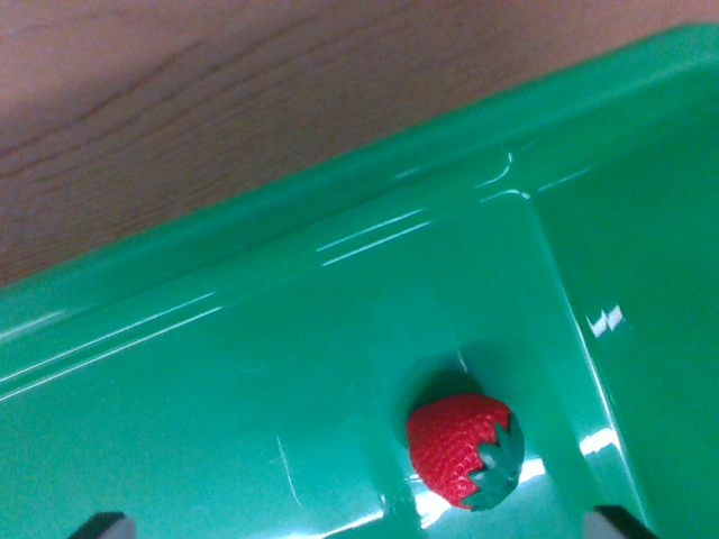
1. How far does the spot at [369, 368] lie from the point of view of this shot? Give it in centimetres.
Estimated at 20.4 cm.
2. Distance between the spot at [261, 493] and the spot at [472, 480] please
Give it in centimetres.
Just about 6.8 cm.
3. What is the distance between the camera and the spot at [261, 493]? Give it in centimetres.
The spot at [261, 493] sits about 20.4 cm away.
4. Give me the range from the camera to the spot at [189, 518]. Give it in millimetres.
Roughly 201 mm from the viewpoint.
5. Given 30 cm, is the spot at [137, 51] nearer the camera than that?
yes
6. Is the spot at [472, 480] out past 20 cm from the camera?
no
